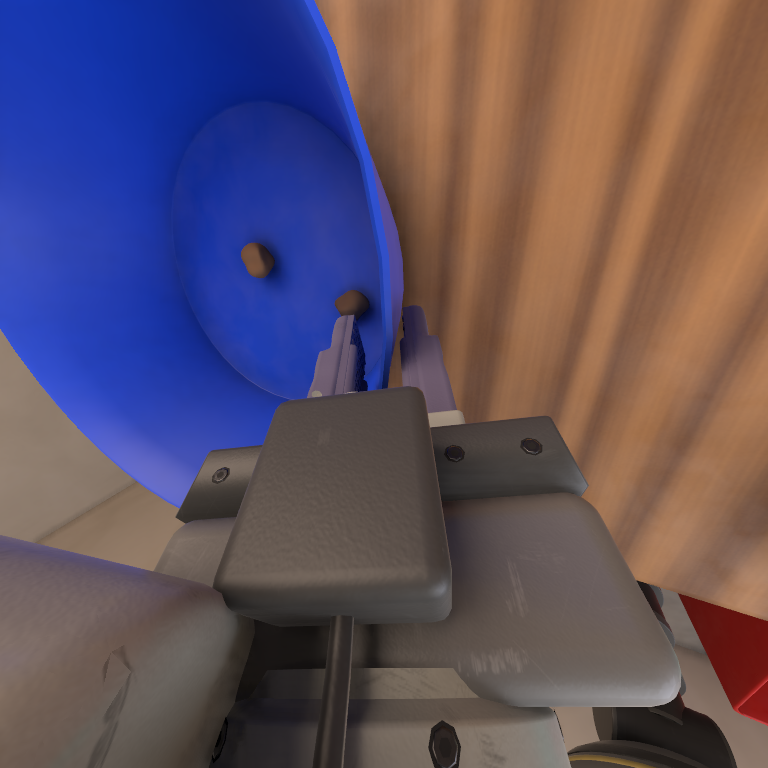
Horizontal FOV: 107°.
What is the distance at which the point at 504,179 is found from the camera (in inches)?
7.15

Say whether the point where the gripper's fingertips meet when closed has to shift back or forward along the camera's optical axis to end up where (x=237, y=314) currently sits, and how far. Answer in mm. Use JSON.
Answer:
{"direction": "forward", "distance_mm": 150}

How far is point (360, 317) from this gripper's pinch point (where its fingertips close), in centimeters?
10.3

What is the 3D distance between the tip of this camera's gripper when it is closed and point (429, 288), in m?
0.09

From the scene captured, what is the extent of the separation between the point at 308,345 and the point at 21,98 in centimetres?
23.6

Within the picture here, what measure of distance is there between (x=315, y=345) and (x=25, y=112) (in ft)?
0.78

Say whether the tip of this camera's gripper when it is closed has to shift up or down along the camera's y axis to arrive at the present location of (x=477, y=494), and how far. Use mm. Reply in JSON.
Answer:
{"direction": "down", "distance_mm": 52}

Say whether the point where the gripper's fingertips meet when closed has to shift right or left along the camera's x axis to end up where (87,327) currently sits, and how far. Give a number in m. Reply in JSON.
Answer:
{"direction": "left", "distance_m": 0.273}

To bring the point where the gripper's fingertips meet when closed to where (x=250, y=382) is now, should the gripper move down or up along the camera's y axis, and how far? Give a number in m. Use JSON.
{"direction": "down", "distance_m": 0.026}

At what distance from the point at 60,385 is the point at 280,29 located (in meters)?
0.31

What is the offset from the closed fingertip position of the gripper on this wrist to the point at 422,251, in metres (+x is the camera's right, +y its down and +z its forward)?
(0.030, -0.074, 0.061)

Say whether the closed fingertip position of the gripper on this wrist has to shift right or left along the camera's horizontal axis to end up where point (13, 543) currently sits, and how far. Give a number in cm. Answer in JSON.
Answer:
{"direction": "left", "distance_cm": 3.9}

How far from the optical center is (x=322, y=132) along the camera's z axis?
0.20m

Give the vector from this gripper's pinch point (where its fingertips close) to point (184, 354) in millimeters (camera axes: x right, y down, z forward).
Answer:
(-219, -4, 157)

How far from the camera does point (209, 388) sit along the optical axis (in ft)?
1.02

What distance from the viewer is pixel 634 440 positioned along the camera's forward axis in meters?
0.21

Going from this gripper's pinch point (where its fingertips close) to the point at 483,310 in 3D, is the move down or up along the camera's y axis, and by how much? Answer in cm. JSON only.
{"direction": "up", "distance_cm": 2.8}

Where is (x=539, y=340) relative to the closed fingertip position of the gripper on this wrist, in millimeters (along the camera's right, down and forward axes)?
(116, -4, 54)

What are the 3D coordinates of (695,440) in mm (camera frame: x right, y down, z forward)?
(216, 39, 196)

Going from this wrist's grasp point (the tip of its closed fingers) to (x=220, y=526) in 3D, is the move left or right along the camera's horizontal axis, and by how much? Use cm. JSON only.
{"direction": "left", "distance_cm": 3.6}
